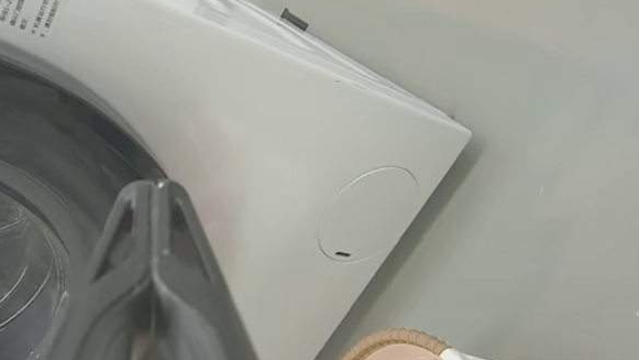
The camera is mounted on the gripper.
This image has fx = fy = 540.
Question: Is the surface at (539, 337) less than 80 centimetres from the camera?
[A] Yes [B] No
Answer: A

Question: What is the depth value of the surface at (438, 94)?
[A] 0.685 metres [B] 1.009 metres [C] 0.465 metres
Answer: A

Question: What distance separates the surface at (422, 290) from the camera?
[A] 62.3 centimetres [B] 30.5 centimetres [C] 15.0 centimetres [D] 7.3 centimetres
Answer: A

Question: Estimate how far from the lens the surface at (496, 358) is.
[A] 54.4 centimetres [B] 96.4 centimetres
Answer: A

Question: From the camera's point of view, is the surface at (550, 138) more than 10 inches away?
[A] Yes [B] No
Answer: A

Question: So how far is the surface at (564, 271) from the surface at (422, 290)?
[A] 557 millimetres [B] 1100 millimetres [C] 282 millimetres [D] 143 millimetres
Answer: D

